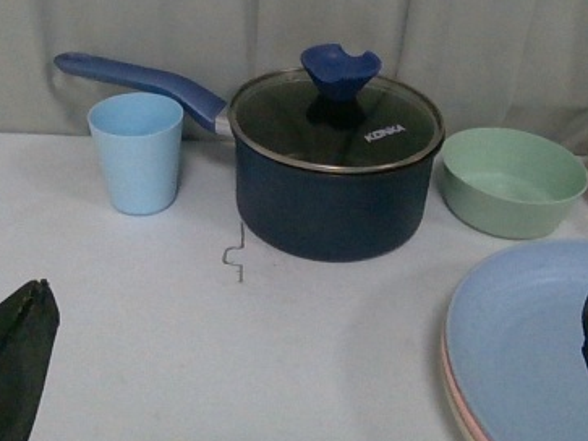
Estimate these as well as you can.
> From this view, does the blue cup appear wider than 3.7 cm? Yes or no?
Yes
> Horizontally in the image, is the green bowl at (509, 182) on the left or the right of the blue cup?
Right
